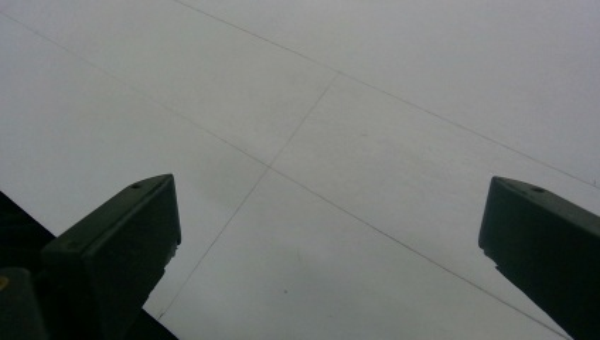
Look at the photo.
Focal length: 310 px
Tell me how far into the scene the surface at (142, 170) sits, measured from the camera. No need to be exact. Don't use digits. -> twenty-one centimetres
I need the actual distance from the surface at (91, 81) to the surface at (24, 131), not the on-screen one. No need to be exact. Don't use digits. -> six centimetres
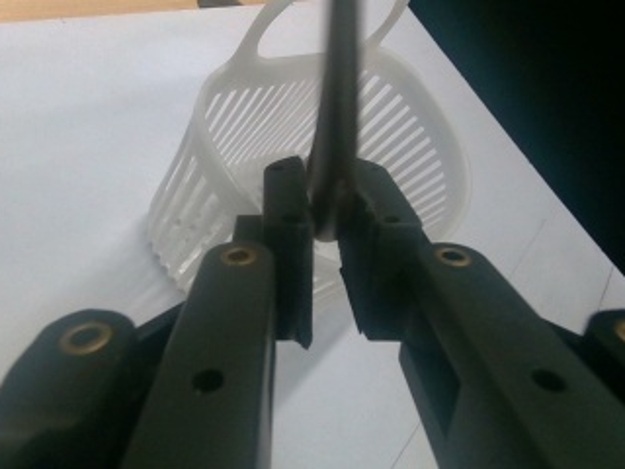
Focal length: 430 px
Tell me how far into the scene the surface at (499, 104) sits, measured from the camera. No need to be exact. Don't use digits. -> sixty-six centimetres
I need the actual distance from the surface at (499, 104) to the surface at (100, 253), not the on-screen one. No need to be exact. Don't use digits. -> sixty-four centimetres
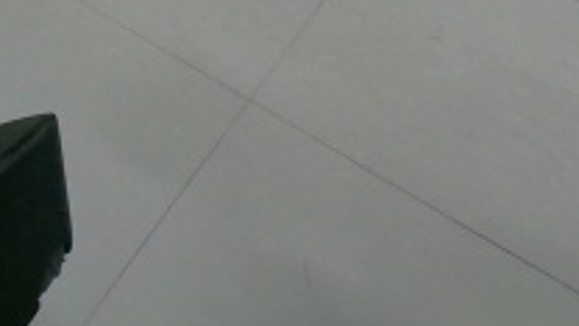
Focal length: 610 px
Tell me how far into the scene the surface at (435, 324) sits, measured from the camera. No need to be exact. Don't use digits. -> eighteen centimetres
I need the actual distance from the surface at (527, 15) to the surface at (572, 43), not the on-screen one. No need to be exact. Don't use digits. -> two centimetres
